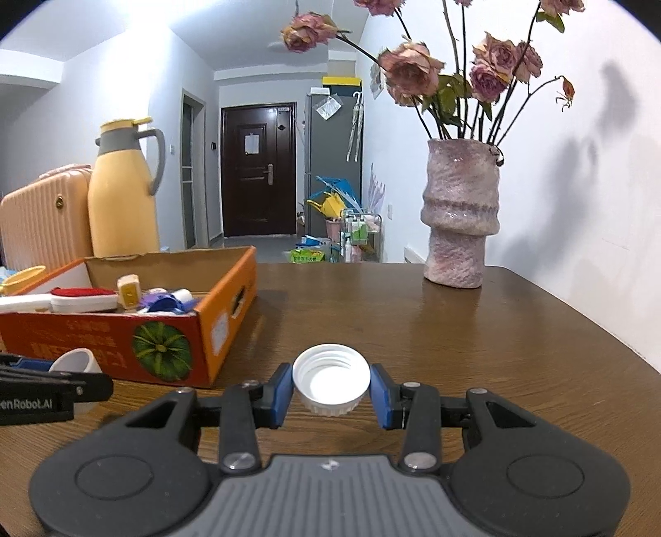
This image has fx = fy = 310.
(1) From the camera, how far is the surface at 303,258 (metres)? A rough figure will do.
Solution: Close to 2.7 meters.
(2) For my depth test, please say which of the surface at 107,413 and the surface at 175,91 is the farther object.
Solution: The surface at 175,91 is the more distant one.
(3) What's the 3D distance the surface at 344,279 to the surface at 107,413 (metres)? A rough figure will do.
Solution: Best guess: 0.4 meters.
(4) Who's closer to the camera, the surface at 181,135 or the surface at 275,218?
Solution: the surface at 181,135
